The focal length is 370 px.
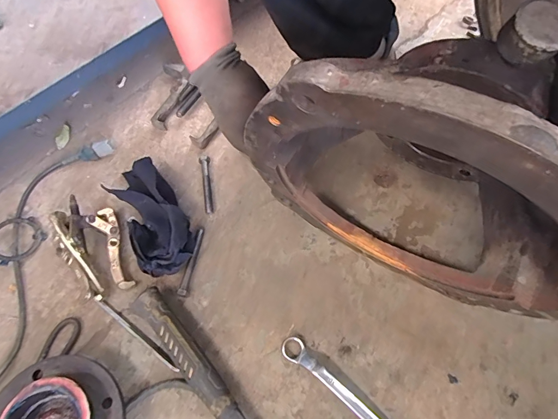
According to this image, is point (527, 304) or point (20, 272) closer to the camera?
point (527, 304)

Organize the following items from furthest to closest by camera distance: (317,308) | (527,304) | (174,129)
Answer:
(174,129), (317,308), (527,304)

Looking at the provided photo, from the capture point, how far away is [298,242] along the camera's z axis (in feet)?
1.706

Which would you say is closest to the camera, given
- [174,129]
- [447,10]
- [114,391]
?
[114,391]

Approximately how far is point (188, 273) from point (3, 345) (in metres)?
0.248

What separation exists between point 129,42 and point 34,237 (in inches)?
12.92

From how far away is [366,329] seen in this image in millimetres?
466

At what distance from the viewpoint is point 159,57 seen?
0.693 meters

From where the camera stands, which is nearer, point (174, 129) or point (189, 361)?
point (189, 361)

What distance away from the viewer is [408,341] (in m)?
0.458

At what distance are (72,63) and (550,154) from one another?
0.591m

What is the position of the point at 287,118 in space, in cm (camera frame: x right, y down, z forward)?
(0.7, -7.0, 28.2)

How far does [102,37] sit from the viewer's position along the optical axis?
55.8 centimetres

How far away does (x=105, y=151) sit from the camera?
570 mm

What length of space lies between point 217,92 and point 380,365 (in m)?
0.374

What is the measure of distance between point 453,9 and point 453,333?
2.050 feet

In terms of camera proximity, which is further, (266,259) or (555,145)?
(266,259)

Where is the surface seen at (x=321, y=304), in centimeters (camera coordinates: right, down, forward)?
(5.5, 12.4, 48.1)

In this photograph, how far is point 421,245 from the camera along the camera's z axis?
515 millimetres

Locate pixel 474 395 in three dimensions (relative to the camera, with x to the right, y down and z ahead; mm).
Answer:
(224, 213, 429)

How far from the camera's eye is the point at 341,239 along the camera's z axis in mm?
488

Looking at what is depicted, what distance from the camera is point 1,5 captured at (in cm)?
59.5

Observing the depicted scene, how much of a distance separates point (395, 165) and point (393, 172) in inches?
0.47
